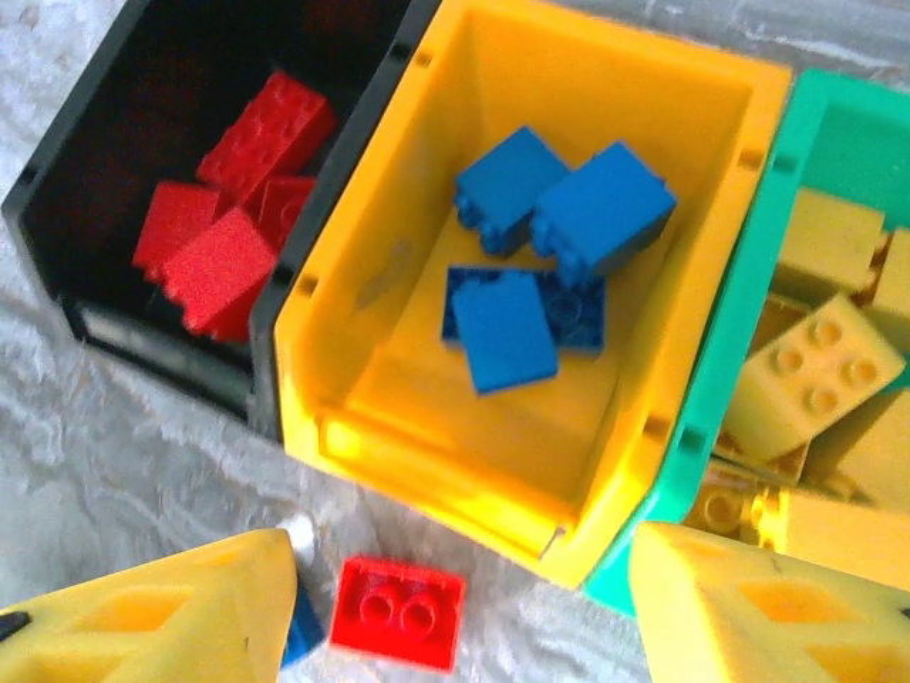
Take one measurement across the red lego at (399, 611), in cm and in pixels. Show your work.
Physical size ≈ 4.7 cm
Edges: (338, 598), (460, 625)
Size in the image = √((460 − 338)² + (625 − 598)²) = 125 px
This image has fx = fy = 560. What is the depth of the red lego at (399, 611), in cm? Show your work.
Depth = focal length × physical size ÷ size in the image = 560 × 4.7 ÷ 125 = 21.1 cm
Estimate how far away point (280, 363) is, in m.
0.183
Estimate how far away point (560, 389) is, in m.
0.234
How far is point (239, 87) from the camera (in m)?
0.271
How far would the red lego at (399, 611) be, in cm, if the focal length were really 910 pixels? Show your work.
Depth = focal length × physical size ÷ size in the image = 910 × 4.7 ÷ 125 = 34.2 cm
